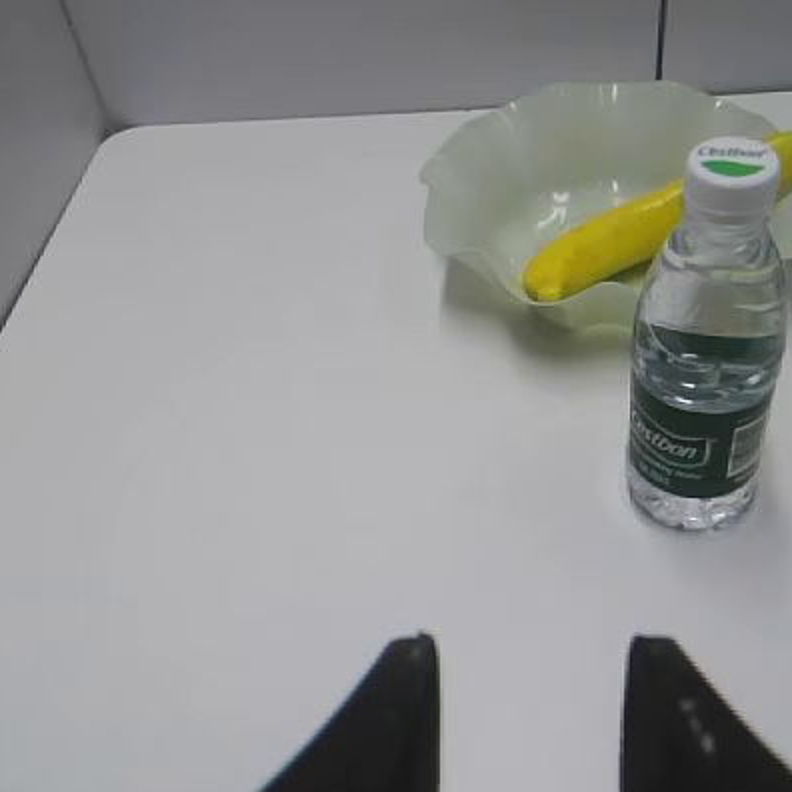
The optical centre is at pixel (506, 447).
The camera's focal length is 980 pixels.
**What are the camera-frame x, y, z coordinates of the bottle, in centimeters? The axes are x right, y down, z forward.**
(7.3, -4.8, 35.0)

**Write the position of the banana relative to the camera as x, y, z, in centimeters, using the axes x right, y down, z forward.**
(6.7, -11.3, 53.9)

